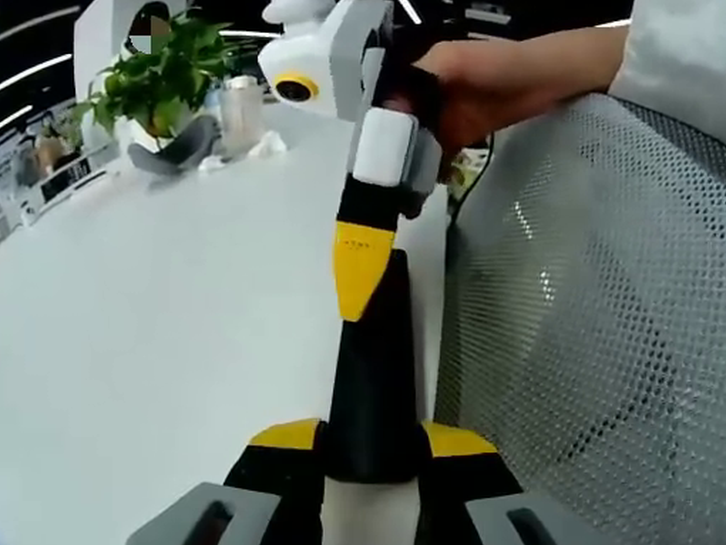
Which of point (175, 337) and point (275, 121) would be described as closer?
point (175, 337)

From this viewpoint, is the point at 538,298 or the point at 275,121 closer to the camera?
the point at 538,298

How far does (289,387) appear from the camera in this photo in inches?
5.60

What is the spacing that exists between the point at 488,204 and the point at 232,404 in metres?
0.218

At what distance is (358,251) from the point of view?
131 millimetres

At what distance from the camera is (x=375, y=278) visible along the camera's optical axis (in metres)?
0.133

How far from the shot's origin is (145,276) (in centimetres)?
21.6

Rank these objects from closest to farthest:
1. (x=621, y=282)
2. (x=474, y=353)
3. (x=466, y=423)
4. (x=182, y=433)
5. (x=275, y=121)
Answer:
1. (x=621, y=282)
2. (x=182, y=433)
3. (x=466, y=423)
4. (x=474, y=353)
5. (x=275, y=121)

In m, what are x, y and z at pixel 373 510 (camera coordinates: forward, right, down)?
(0.095, 0.003, 0.097)

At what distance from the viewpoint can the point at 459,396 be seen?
15.8cm

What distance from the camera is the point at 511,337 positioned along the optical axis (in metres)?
0.143

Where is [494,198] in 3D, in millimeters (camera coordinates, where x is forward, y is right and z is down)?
(208, 99, -56)

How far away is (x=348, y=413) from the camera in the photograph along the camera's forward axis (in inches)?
4.63

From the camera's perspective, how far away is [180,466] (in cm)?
10.2

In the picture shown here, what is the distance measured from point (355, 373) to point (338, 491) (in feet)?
0.181

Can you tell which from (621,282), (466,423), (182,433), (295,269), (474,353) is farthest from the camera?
(295,269)

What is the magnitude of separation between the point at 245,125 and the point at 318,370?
0.465 metres

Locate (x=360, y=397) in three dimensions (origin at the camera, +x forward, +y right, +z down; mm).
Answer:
(121, -1, 54)

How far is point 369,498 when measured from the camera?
0.325 ft

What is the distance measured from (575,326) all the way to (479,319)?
0.072 metres

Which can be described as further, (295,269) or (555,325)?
(295,269)

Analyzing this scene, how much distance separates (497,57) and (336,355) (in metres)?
0.193

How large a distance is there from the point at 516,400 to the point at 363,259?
0.099m
